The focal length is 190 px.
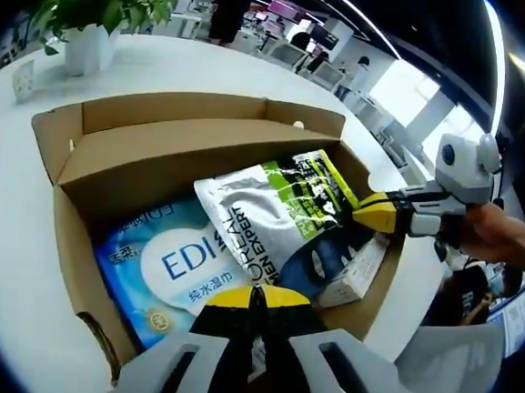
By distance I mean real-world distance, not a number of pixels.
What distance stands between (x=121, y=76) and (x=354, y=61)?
6757mm

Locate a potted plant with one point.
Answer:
(88, 22)

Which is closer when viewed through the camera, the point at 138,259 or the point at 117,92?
the point at 138,259

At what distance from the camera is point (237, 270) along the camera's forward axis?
0.415ft

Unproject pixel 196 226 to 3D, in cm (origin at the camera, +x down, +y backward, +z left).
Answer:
(2.2, -13.1, 4.7)

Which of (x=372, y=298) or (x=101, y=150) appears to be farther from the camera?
(x=372, y=298)

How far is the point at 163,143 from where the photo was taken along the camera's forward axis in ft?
0.369

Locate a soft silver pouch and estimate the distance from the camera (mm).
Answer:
[270,221], 142 mm

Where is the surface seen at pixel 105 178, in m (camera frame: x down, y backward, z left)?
(-0.010, -0.076, 0.082)

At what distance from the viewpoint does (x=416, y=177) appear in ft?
5.398

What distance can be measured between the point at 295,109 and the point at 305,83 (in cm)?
69.7

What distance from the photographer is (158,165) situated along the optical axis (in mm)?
97

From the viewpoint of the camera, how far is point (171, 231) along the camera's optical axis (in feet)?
0.400

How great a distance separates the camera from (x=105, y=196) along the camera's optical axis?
8.2cm

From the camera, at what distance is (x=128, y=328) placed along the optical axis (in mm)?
72

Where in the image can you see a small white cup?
[23, 78]

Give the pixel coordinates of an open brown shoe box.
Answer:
(170, 135)

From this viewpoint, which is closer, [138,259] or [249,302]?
[249,302]

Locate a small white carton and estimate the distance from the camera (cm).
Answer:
(357, 272), 14.2 cm

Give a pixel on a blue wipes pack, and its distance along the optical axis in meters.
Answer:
(170, 265), 0.110 meters

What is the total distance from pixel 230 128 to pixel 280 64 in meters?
2.556

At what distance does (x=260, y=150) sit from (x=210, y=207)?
0.196ft

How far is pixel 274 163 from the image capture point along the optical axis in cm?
17.2
